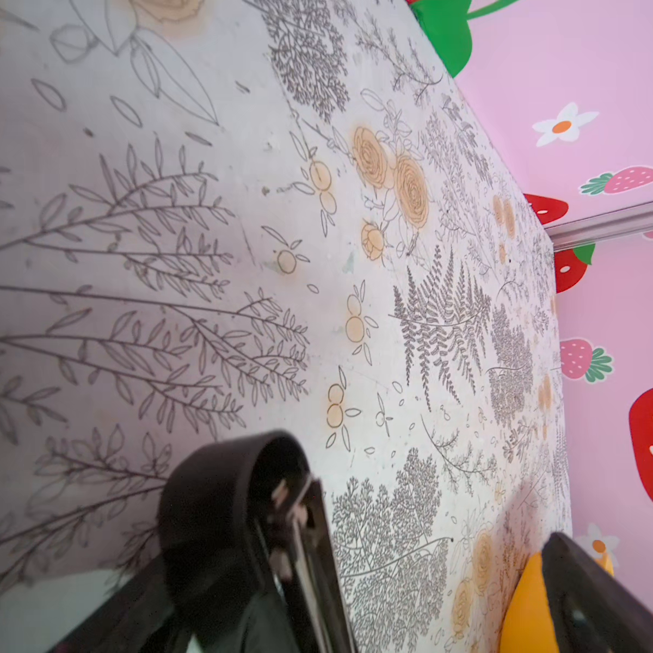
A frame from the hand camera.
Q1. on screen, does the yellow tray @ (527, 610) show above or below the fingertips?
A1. The yellow tray @ (527, 610) appears below the fingertips in the image.

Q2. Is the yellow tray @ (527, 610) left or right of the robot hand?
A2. Confirmed: right.

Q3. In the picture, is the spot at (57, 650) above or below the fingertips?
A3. The spot at (57, 650) appears below the fingertips in the picture.

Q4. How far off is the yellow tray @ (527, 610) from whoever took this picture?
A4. About 27.5 cm from the camera.

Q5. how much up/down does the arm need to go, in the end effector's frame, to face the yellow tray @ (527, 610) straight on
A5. About 20.5 cm down.

